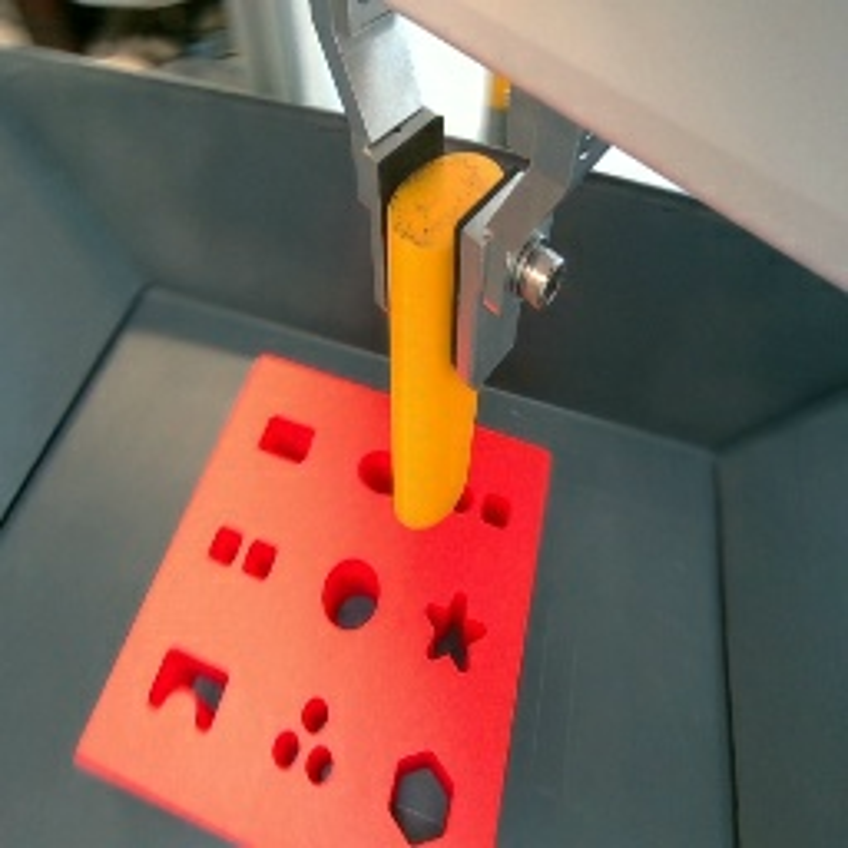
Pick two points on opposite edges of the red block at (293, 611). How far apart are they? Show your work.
Actual span ≈ 22.6 cm
Opposite edges: (162, 566), (516, 689)
Apparent span = √((516 − 162)² + (689 − 566)²) = 375 px
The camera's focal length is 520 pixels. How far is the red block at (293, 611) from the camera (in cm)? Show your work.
Distance = focal length × actual span / apparent span = 520 × 22.6 / 375 = 31.3 cm
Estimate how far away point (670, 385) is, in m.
0.405
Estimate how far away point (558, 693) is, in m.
0.345
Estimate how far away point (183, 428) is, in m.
0.429
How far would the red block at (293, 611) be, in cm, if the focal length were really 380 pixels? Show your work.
Distance = focal length × actual span / apparent span = 380 × 22.6 / 375 = 22.9 cm
